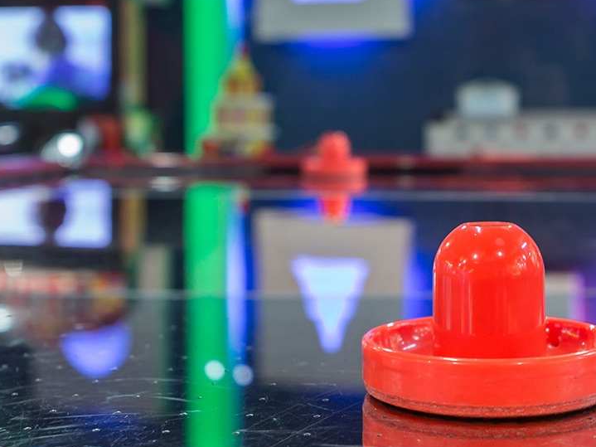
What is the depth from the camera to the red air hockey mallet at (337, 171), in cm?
251.6
